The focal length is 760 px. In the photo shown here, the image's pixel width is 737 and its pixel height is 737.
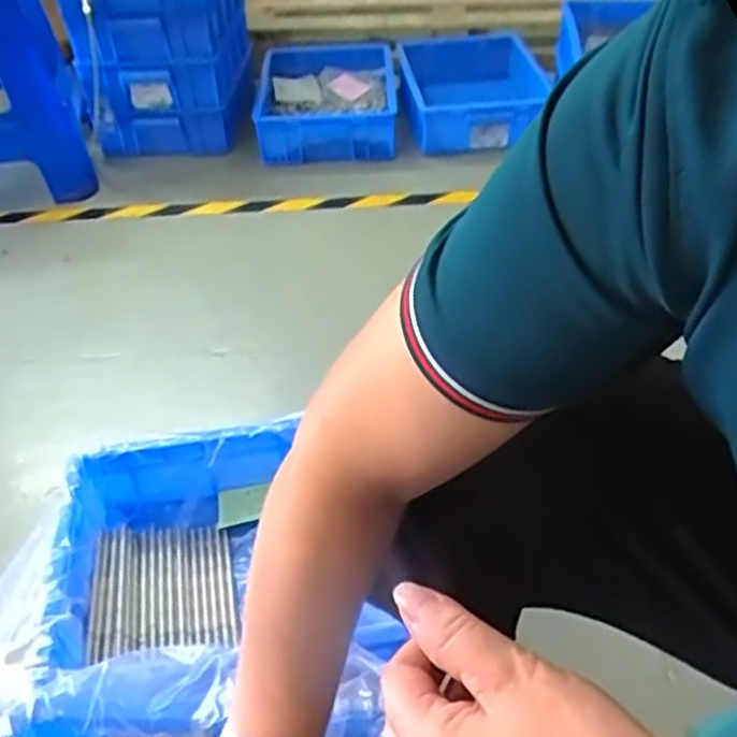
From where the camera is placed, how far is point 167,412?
1156 mm

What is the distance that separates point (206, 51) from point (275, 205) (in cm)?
31.7

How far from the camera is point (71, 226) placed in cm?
164.2

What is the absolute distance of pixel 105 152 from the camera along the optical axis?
1.68m

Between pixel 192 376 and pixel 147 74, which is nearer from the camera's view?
pixel 192 376

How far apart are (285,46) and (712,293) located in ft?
5.49

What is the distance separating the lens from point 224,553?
0.91 m

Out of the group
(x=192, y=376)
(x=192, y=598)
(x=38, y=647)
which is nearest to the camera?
(x=38, y=647)

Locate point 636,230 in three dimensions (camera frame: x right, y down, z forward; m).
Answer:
(0.091, -0.047, 0.259)

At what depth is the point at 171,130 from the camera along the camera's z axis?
5.788 ft

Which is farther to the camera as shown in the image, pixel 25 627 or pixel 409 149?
pixel 409 149

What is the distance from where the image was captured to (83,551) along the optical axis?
32.98 inches

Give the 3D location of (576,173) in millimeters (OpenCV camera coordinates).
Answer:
(73, -68, 267)

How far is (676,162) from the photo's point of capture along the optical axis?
0.787 feet

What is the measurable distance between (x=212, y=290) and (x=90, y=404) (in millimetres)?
297

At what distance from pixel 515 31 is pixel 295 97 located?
55.2cm

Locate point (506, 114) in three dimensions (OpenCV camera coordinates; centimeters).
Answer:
(28.1, -51.8, 155.2)

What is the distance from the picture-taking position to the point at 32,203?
1.89 m

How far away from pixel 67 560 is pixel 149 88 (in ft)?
3.54

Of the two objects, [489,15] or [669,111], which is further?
[489,15]

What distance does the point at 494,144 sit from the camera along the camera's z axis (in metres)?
1.56

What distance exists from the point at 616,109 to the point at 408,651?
22.3 cm

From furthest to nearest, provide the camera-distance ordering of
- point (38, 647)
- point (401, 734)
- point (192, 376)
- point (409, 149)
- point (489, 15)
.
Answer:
point (489, 15) > point (409, 149) > point (192, 376) > point (38, 647) > point (401, 734)
